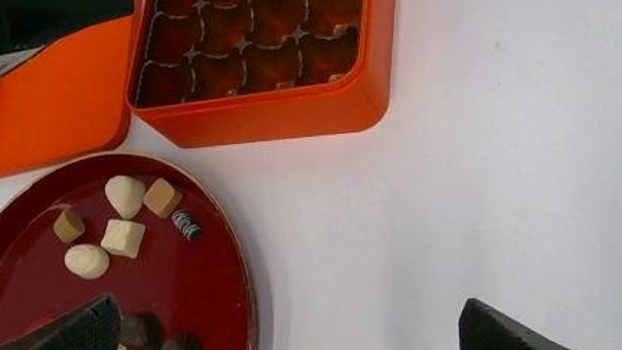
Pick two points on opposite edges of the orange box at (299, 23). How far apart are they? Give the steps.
Real size ≈ 19.2 cm
Edge pixels: (141, 23), (393, 23)
Size in the image = 393 - 141 = 252 px
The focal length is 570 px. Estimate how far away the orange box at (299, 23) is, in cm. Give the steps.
Distance = focal length * real size / size in the image = 570 * 19.2 / 252 = 43.4 cm
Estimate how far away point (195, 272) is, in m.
0.409
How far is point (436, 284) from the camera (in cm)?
34.1
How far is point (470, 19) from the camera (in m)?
0.383
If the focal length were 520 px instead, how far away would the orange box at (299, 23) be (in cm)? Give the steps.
Distance = focal length * real size / size in the image = 520 * 19.2 / 252 = 39.6 cm
